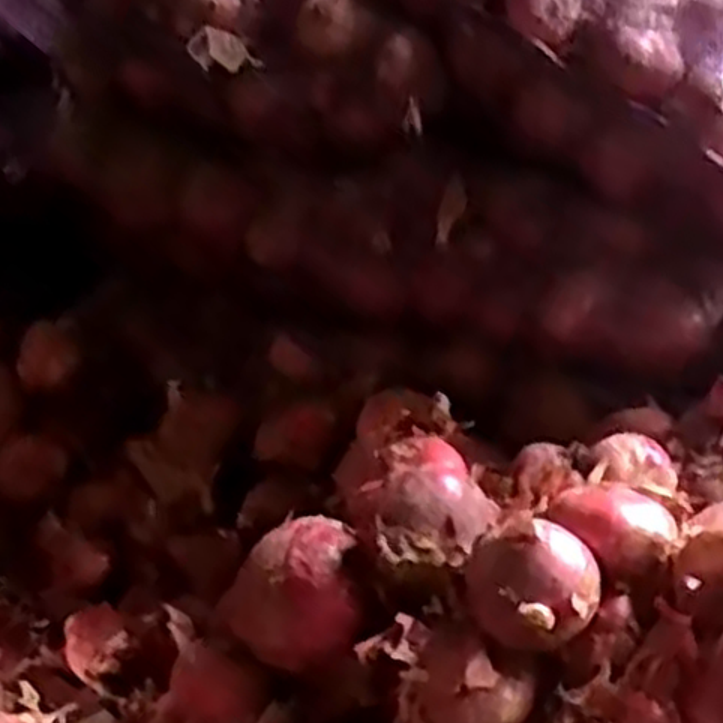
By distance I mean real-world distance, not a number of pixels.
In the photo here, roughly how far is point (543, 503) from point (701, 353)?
233mm

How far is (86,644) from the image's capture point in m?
0.903

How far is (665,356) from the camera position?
35.51 inches

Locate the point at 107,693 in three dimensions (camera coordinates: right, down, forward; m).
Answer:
(-0.209, 0.274, 0.878)

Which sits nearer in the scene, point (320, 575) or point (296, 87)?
point (320, 575)

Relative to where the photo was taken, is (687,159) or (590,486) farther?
(687,159)

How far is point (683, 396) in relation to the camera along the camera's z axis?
3.025ft

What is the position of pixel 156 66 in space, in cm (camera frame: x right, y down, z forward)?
(-20.1, -28.9, 107.5)

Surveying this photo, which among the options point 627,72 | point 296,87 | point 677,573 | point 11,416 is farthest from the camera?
point 11,416

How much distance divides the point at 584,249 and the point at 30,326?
24.60 inches

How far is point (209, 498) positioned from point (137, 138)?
0.369 m

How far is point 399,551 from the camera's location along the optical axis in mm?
728

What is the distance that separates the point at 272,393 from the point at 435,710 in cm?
42.7

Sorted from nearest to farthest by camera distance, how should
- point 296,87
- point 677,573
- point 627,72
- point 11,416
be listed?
point 677,573 < point 627,72 < point 296,87 < point 11,416

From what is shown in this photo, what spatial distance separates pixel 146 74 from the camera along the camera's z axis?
1.074 m

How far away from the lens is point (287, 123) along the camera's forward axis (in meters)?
0.997

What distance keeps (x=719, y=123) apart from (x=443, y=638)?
18.17 inches

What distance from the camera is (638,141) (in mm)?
900

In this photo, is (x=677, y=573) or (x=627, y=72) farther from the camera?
(x=627, y=72)

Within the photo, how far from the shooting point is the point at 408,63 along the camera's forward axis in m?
0.933

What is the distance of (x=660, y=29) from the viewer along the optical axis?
0.887 meters

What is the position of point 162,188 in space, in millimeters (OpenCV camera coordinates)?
(-203, -177, 1117)

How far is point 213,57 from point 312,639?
0.544m
